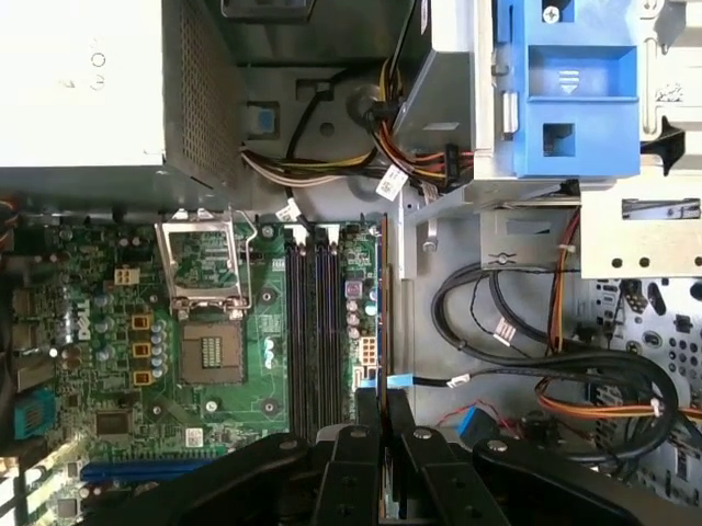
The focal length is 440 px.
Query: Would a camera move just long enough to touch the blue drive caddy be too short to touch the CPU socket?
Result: yes
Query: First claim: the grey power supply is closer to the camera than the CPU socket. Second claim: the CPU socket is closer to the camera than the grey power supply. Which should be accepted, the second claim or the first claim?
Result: the first claim
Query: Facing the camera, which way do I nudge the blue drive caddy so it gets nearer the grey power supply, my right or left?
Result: right
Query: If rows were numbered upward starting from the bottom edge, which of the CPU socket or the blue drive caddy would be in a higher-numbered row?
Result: the blue drive caddy
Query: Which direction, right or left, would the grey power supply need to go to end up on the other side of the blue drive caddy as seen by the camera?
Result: right
